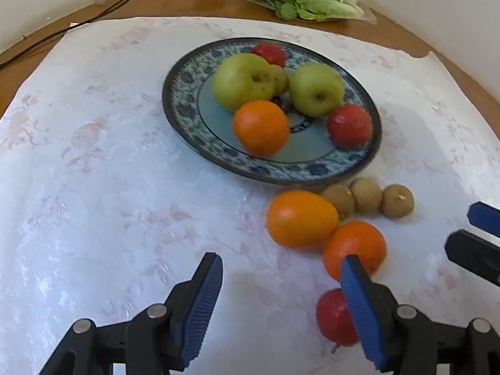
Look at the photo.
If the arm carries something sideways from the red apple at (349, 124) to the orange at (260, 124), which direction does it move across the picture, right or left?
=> Left
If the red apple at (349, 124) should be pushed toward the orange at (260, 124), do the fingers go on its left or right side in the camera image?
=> Right
